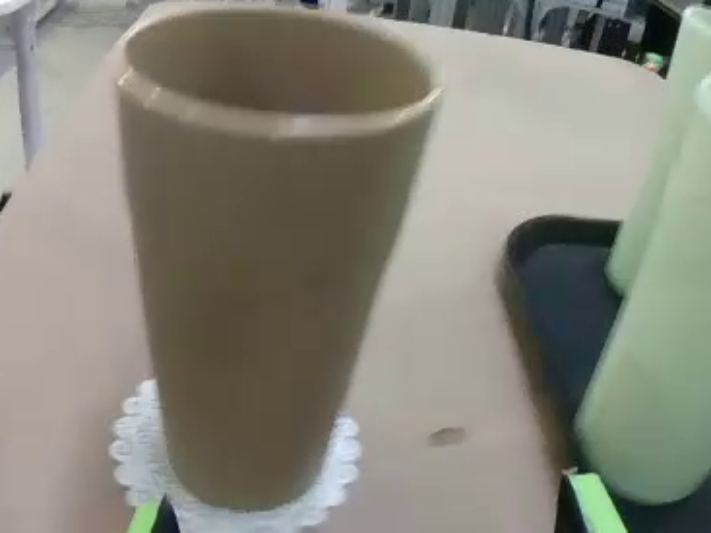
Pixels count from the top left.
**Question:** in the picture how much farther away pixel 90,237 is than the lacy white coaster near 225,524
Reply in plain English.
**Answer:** Pixel 90,237 is more remote from the camera than the lacy white coaster near 225,524 by 4.8 inches.

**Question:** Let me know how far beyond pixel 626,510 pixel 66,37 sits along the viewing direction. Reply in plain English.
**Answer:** Subtracting the depth of pixel 626,510 from that of pixel 66,37 gives 109.1 inches.

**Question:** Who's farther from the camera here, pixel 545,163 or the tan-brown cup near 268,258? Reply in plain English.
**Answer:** Of pixel 545,163 and the tan-brown cup near 268,258, the one sitting further away is pixel 545,163.

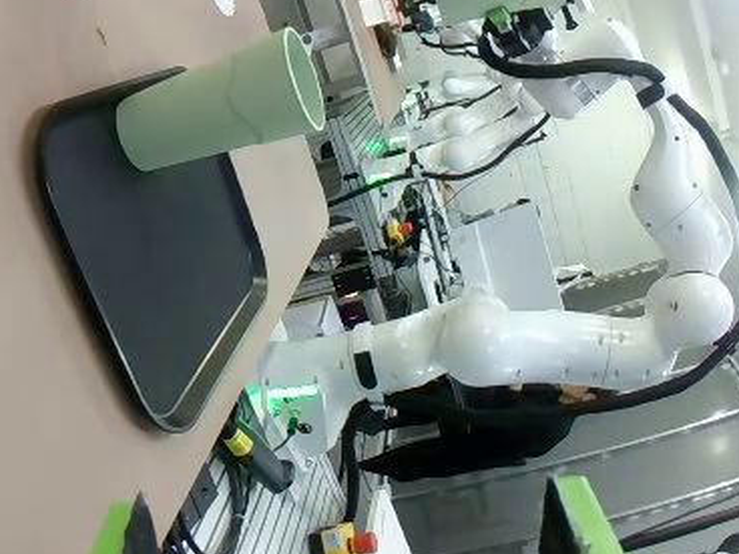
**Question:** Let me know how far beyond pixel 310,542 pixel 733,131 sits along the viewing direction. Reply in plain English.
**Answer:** Subtracting the depth of pixel 310,542 from that of pixel 733,131 gives 109.9 inches.

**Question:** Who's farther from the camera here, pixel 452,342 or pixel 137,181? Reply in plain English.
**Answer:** Of pixel 452,342 and pixel 137,181, the one sitting further away is pixel 452,342.

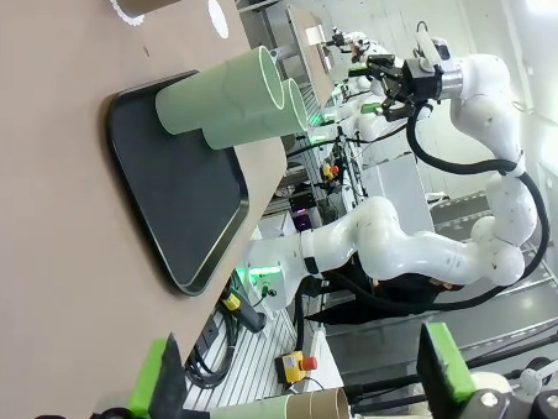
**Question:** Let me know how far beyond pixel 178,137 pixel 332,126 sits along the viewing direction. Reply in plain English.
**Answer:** Subtracting the depth of pixel 178,137 from that of pixel 332,126 gives 83.7 inches.

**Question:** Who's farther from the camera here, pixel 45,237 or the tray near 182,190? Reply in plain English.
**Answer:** Of pixel 45,237 and the tray near 182,190, the one sitting further away is the tray near 182,190.

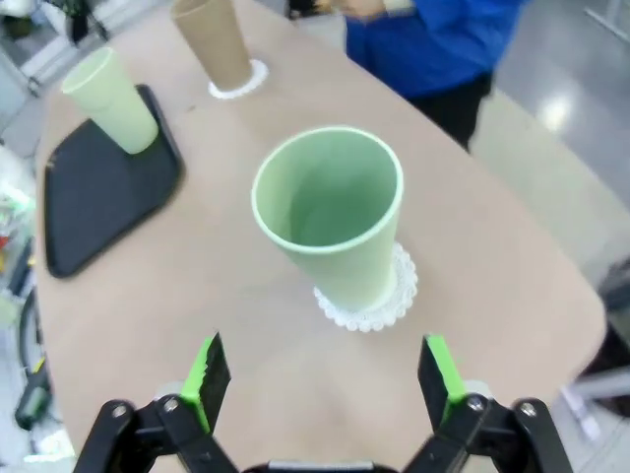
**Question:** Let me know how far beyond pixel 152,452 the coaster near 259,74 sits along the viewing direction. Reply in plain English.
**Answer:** Subtracting the depth of pixel 152,452 from that of the coaster near 259,74 gives 16.4 inches.

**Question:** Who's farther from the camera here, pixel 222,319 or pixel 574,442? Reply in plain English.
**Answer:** Of pixel 222,319 and pixel 574,442, the one sitting further away is pixel 574,442.

